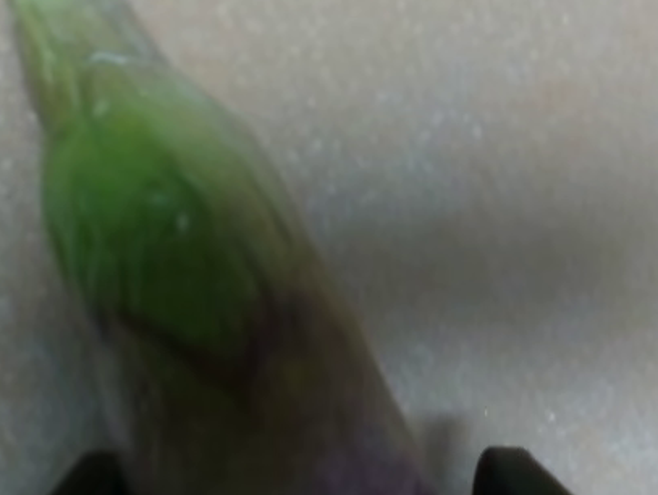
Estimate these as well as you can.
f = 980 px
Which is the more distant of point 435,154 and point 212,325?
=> Point 435,154
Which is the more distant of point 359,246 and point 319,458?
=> Point 359,246
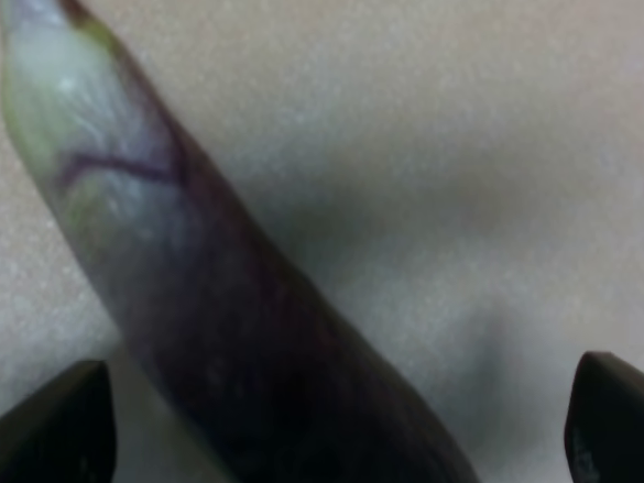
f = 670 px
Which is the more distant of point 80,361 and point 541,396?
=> Point 541,396
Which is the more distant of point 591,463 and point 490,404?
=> Point 490,404
